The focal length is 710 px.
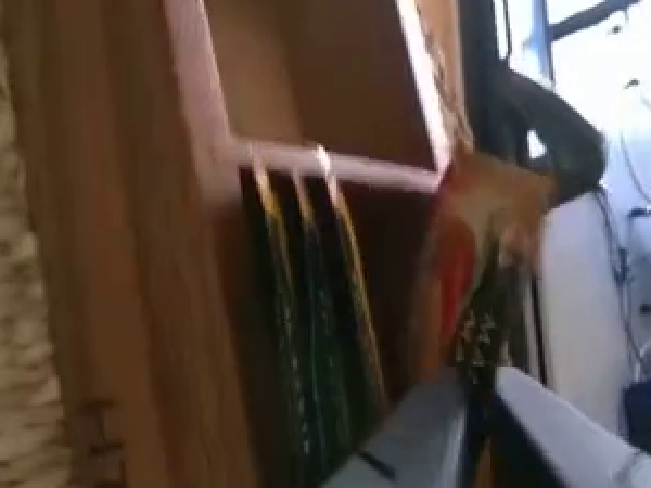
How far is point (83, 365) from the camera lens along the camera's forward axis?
0.440ft

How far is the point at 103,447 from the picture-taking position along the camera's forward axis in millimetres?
132

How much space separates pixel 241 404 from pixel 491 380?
3.9cm

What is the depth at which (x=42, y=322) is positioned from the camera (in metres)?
0.138

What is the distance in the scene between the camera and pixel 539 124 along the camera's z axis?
0.977 feet

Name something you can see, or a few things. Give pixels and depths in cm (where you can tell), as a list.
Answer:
- brown wooden divided box [179,207]: 11.8 cm
- orange-print flat tea sachet [474,270]

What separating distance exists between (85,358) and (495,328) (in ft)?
0.250

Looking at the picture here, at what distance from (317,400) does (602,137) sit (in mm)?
237

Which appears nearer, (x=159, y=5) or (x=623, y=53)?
(x=159, y=5)

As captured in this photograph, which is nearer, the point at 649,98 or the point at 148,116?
the point at 148,116

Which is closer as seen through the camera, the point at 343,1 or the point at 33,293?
the point at 33,293

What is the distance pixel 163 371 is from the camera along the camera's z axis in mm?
120

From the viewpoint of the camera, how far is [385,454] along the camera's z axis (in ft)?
0.239

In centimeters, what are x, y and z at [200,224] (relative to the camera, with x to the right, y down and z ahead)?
(-1.9, -0.3, 11.6)

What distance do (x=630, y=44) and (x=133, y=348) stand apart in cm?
410.2

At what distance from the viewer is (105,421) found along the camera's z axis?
0.430 feet

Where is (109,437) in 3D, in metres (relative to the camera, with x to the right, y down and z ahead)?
(-0.038, 0.035, 0.130)

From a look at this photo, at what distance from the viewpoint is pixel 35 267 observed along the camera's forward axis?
14.0 cm
